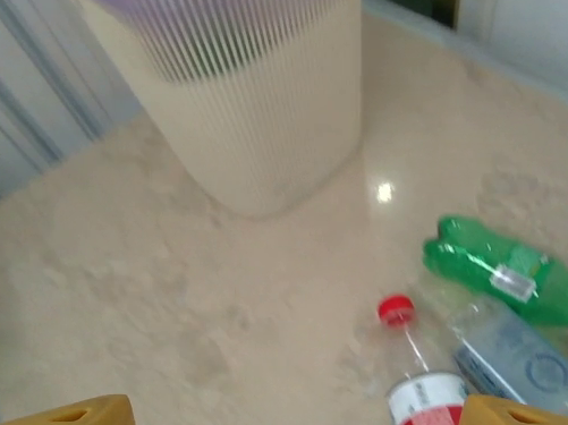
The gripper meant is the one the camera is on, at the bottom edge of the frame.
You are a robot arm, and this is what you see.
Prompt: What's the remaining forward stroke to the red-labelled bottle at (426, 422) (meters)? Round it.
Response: about 0.15 meters

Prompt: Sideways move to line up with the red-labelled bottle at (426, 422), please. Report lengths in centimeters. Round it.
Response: right by 9 centimeters

